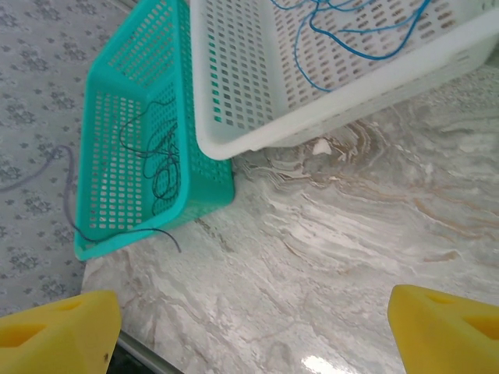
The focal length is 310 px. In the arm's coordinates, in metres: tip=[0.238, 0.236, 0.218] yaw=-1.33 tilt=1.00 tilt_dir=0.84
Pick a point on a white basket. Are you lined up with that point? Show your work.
White basket: pixel (255, 103)
Spot straight below the gripper: (425, 291)
Gap right in the image ≈ -0.123 m
Gap up in the image ≈ 0.201 m
Image right, in the arm's axes = (cos(yaw), sin(yaw)) = (cos(-1.33), sin(-1.33)) = (0.238, -0.971)
Image up, in the arm's axes = (-sin(yaw), cos(yaw)) = (0.971, 0.238)
Move = gap right · image right + gap up · image up = -0.123 · (0.238, -0.971) + 0.201 · (0.971, 0.238) = (0.166, 0.167) m
Target = tip + move = (0.238, 0.236) + (0.166, 0.167) = (0.404, 0.403) m
Distance to move = √(0.166² + 0.167²) = 0.235 m
Lined up (within 0.02 m)? 0.235 ≥ 0.02, so no
